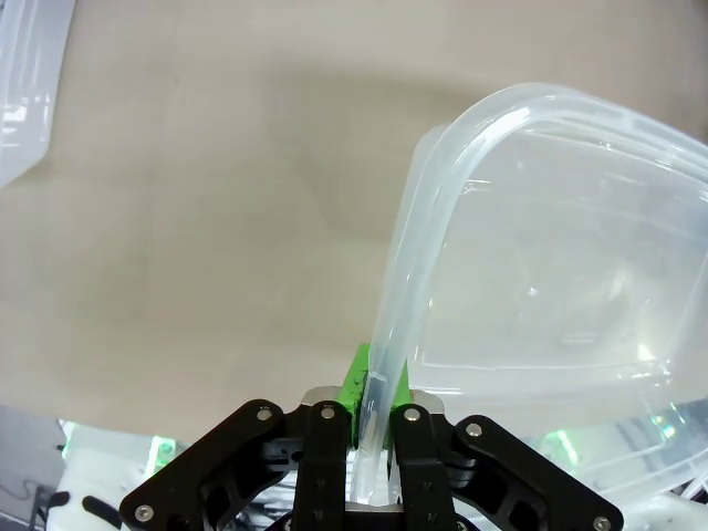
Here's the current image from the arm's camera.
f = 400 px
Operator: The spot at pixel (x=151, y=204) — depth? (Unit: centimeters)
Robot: 26.7 cm
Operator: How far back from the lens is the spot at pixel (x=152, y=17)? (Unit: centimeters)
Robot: 21.0 cm
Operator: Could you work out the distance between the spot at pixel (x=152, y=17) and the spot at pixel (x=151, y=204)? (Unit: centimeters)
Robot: 13.6 cm
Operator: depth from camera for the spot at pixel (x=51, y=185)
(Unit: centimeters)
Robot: 23.6 cm
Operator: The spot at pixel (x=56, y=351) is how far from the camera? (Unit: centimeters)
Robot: 28.9 cm
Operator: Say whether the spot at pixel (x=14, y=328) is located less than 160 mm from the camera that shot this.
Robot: nope
